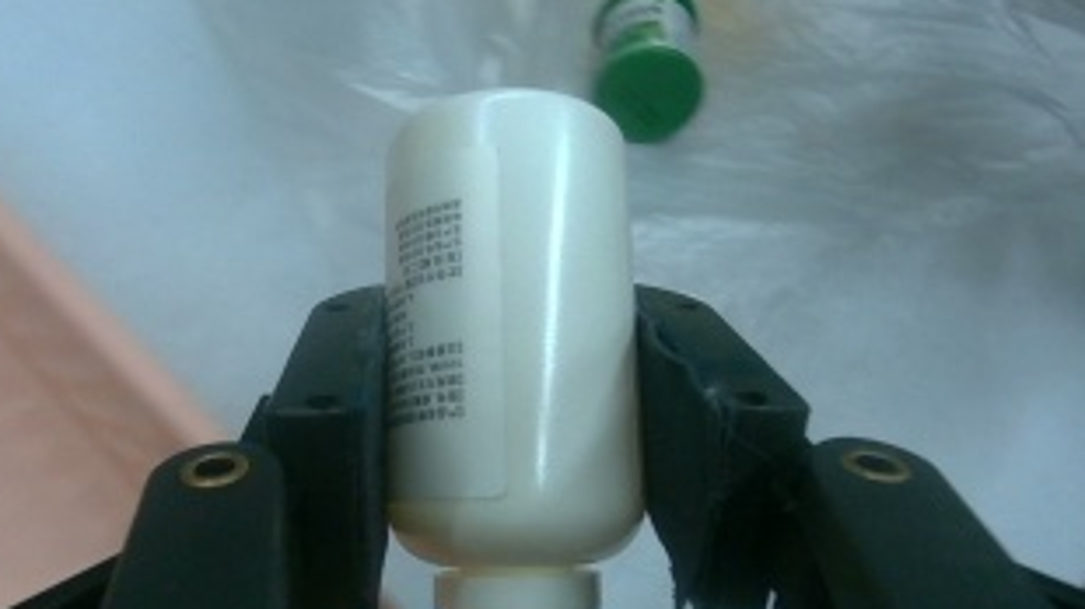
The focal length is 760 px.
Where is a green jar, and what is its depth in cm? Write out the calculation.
Pixel: (652, 50)
Opposite edges: (596, 61), (694, 61)
Span in the image = 694 - 596 = 98 px
True span ~ 3.4 cm
Depth = focal length * true span / span in the image = 760 * 3.4 / 98 = 26.4 cm
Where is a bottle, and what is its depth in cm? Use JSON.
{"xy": [512, 313], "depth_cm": 7.7}
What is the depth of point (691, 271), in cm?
26.1
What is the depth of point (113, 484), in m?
0.199
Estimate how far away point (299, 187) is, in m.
0.263
